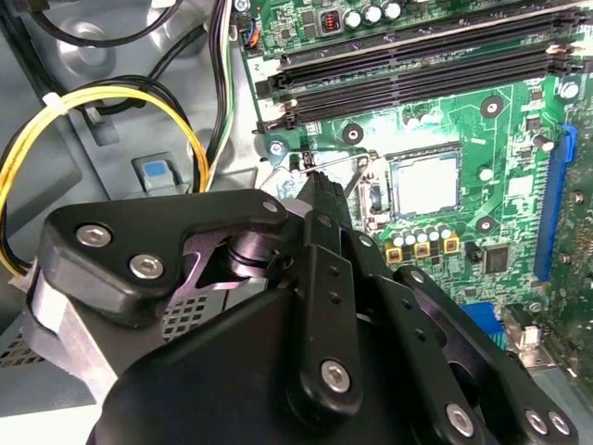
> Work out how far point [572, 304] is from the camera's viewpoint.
About 0.218m.
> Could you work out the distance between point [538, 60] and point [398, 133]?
Somewhere around 0.074m.
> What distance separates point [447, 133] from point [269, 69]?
Somewhere around 0.106m.
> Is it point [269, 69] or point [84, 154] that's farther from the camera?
It's point [84, 154].
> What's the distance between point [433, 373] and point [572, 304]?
Somewhere around 0.200m.
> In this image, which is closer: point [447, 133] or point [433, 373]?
Closer: point [433, 373]
